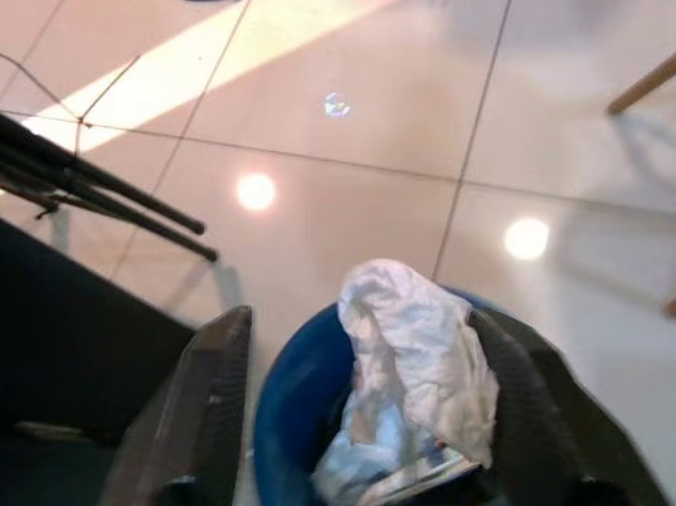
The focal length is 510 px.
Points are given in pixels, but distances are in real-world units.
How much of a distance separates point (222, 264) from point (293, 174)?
22.4 cm

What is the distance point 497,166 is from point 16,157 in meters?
0.75

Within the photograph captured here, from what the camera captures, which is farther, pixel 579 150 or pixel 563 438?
pixel 579 150

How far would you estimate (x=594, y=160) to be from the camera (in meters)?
0.91

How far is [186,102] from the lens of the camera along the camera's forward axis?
3.663 ft

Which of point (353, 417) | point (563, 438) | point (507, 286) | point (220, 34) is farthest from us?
point (220, 34)

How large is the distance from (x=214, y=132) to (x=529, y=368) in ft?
3.48

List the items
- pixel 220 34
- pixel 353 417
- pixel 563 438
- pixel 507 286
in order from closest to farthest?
pixel 563 438
pixel 353 417
pixel 507 286
pixel 220 34

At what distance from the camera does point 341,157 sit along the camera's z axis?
0.99m

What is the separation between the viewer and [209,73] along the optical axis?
3.742 ft

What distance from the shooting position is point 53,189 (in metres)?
0.61

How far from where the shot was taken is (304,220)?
37.17 inches

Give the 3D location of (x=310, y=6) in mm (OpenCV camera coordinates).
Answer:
(-65, -573, 1187)

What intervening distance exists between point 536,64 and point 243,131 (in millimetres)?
596

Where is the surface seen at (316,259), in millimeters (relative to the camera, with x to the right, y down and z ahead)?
(-39, 12, 907)

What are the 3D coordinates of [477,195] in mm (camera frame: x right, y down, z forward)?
(246, -101, 914)

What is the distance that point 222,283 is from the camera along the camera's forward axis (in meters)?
0.91

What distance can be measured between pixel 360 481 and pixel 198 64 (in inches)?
37.96

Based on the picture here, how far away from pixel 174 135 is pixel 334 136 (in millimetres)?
352

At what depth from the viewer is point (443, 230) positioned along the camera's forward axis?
0.90m

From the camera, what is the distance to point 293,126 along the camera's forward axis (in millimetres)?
1040

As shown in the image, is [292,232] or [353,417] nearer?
[353,417]
